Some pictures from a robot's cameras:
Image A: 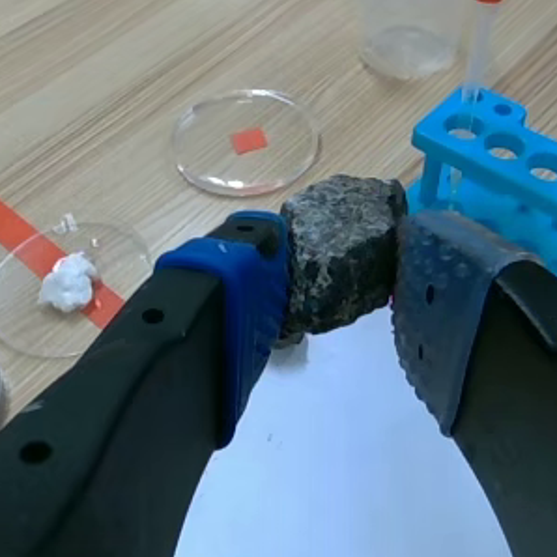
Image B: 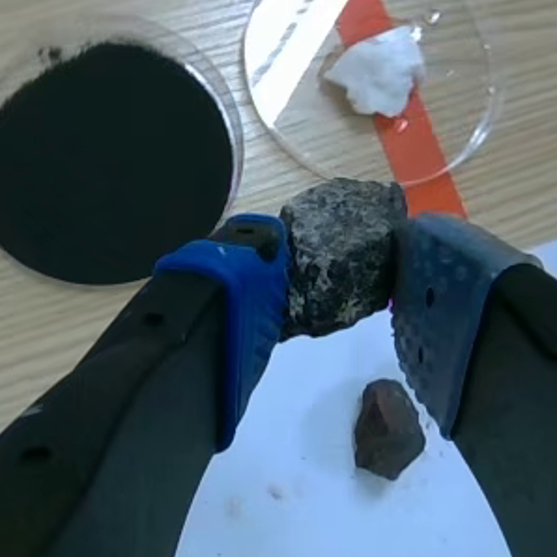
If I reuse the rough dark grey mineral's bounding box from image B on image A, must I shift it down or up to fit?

up

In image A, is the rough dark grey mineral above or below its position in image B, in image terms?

above

